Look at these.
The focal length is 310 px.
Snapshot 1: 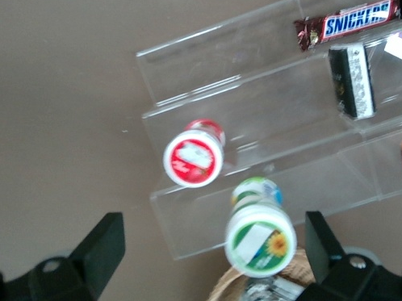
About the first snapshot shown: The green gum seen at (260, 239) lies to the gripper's right.
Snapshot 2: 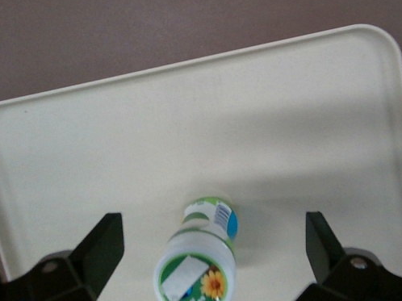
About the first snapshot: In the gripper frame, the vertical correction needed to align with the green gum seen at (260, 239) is 60 mm down.
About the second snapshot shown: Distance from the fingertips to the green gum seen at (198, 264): 68 mm.
